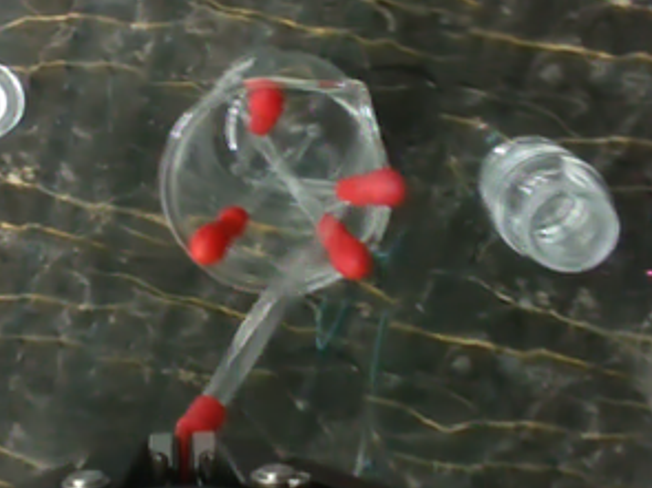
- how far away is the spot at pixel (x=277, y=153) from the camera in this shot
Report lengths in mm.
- 415 millimetres
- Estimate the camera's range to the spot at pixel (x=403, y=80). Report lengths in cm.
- 46.5 centimetres
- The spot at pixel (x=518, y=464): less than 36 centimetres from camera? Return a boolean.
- false
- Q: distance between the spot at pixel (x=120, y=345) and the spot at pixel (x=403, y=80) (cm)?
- 19.5 centimetres
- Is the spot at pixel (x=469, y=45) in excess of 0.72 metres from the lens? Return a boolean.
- false
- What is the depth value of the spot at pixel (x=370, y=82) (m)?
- 0.465 metres
